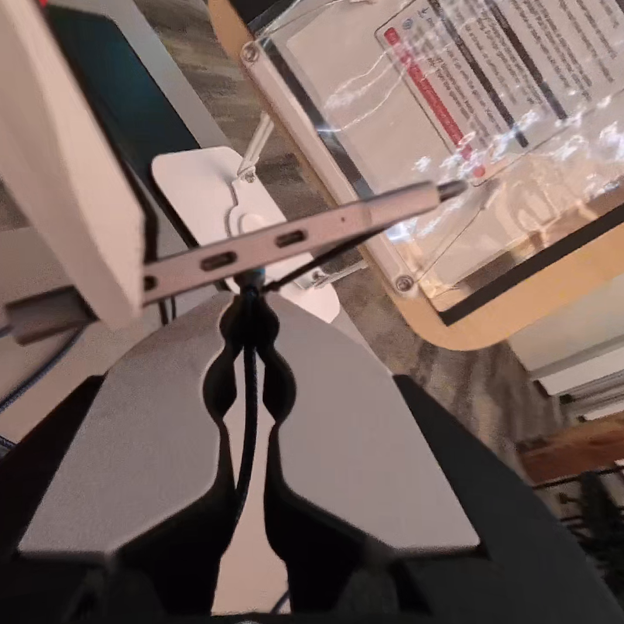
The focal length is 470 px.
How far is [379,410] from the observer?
8.8 centimetres

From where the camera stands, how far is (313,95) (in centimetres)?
33.8

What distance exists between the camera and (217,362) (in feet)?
0.318

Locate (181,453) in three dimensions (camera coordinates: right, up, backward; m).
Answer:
(-0.022, -0.024, -0.076)

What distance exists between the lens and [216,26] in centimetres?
33.9

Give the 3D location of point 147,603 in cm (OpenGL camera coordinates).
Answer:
(-2.0, -3.6, -5.4)

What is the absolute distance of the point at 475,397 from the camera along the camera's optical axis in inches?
116.02

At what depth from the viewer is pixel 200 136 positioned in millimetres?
501

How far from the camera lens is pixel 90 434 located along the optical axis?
77 millimetres

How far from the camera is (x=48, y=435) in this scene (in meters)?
0.076

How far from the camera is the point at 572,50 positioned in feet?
1.071
